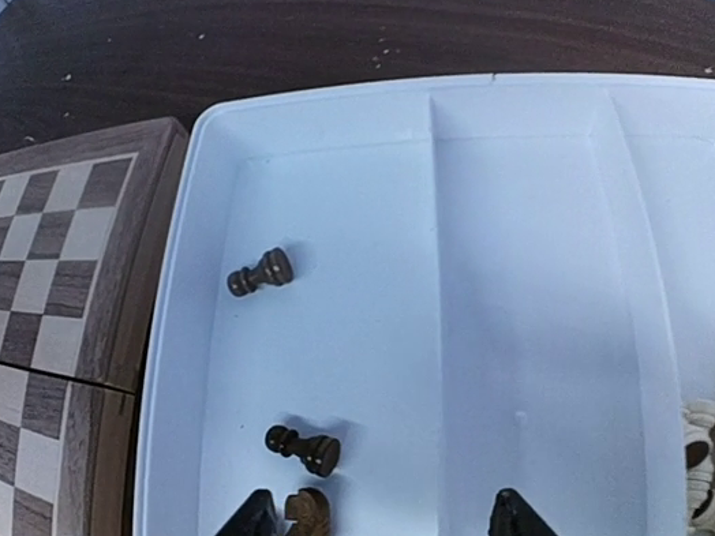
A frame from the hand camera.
Operator: What's the range from the camera to the surface at (676,216)? Reply in plain English.
Robot: It's about 17.5 centimetres away.
Operator: whether the surface at (27,514) is farther from the viewer than the surface at (53,261)
Reply YES or NO.
Robot: NO.
Operator: How far is the surface at (369,138) from me, looking through this camera? Reply in plain English.
Robot: It's 21.3 centimetres away.
